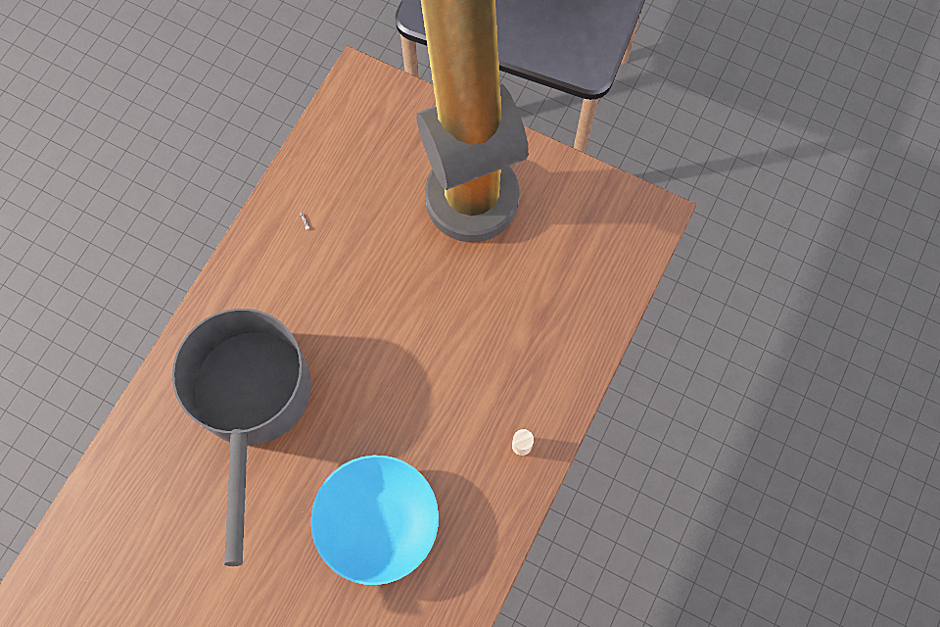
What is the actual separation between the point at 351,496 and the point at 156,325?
102.8 centimetres

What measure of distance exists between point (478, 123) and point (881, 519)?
53.55 inches

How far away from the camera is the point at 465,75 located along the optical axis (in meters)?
1.111

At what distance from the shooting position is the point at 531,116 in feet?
7.651

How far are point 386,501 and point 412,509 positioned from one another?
3.8 centimetres

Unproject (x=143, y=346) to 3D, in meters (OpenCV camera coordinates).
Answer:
(-0.719, 0.072, 2.154)

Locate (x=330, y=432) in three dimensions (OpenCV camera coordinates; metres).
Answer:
(-0.193, 0.165, 1.354)

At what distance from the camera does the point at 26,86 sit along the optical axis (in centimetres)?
236.0

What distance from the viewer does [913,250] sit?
2221mm

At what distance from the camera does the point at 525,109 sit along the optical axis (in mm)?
2338

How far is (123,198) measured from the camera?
89.24 inches

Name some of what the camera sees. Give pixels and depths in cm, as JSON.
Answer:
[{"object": "pot", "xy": [241, 392], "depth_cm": 136.8}]

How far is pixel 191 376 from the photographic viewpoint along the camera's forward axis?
1.353 m

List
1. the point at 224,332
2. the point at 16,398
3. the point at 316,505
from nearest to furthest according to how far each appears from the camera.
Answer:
the point at 316,505 < the point at 224,332 < the point at 16,398

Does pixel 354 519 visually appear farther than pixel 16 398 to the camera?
No

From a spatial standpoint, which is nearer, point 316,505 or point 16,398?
point 316,505

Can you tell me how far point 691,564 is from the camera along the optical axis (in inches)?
78.90

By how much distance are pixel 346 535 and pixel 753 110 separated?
154.3cm
